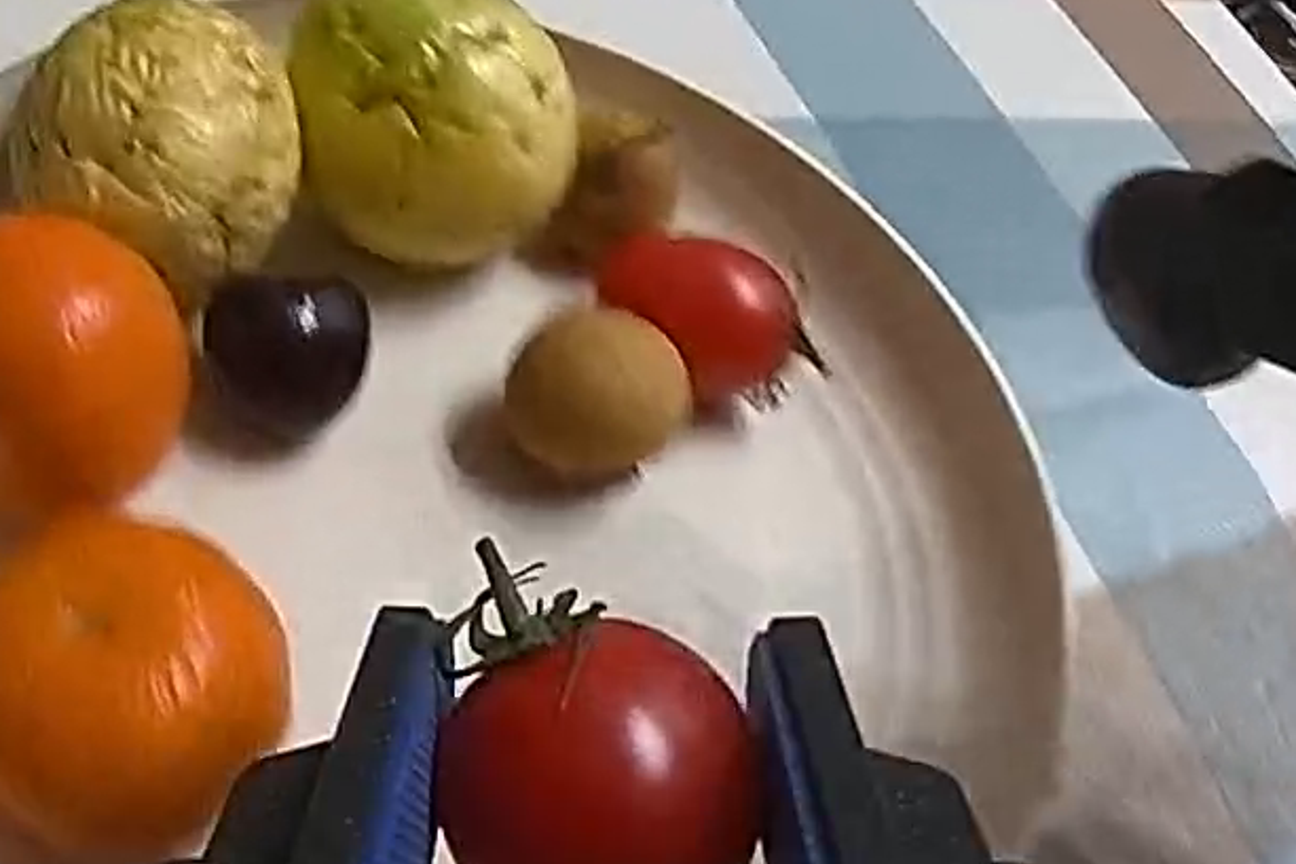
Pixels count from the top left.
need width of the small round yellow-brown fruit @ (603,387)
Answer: 3.2 centimetres
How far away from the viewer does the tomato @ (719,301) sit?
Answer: 24.4 centimetres
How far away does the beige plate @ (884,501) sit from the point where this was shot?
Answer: 25.7 centimetres
